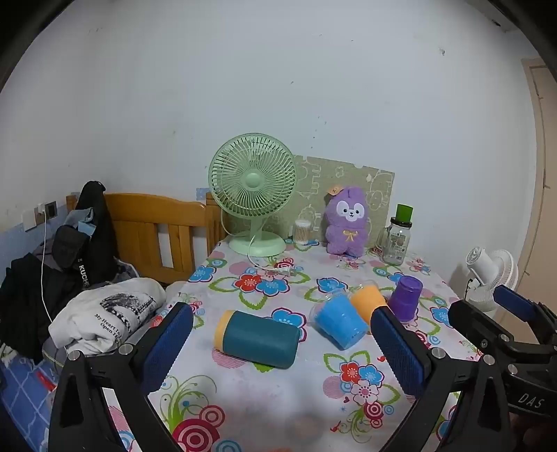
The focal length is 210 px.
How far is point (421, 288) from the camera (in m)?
0.340
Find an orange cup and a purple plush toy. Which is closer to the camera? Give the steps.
Orange cup: at (367, 303), depth ~ 33.8 cm
Purple plush toy: at (348, 223), depth ~ 62.3 cm
Comparison: 33.8 < 62.3
Answer: orange cup
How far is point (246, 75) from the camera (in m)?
0.554
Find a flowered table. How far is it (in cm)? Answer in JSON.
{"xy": [265, 410], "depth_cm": 19.7}
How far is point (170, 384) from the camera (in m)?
0.206
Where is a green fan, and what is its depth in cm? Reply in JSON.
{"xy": [252, 188], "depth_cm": 48.5}
